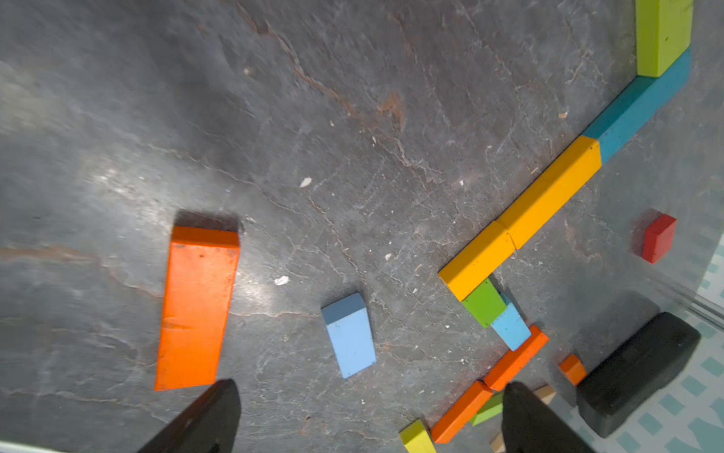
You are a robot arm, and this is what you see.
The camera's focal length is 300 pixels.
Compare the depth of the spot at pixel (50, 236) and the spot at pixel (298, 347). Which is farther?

The spot at pixel (298, 347).

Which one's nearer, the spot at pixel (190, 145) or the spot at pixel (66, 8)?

The spot at pixel (66, 8).

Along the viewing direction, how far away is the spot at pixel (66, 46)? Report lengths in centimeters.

10.2 centimeters.

